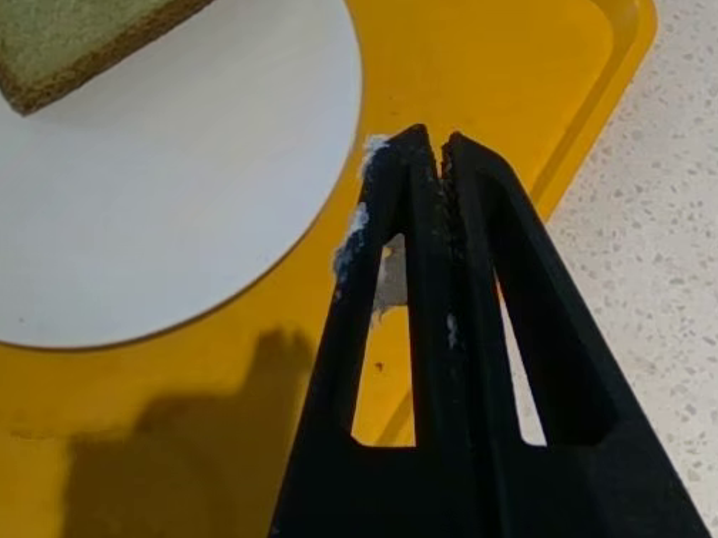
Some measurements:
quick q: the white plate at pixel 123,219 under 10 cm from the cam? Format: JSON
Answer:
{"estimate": false}
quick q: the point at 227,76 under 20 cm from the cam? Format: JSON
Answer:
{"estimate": false}
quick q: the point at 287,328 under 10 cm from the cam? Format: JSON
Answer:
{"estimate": false}
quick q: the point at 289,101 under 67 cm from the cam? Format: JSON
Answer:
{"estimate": true}
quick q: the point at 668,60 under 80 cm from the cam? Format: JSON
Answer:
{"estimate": true}
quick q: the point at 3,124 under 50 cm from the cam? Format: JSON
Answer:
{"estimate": true}
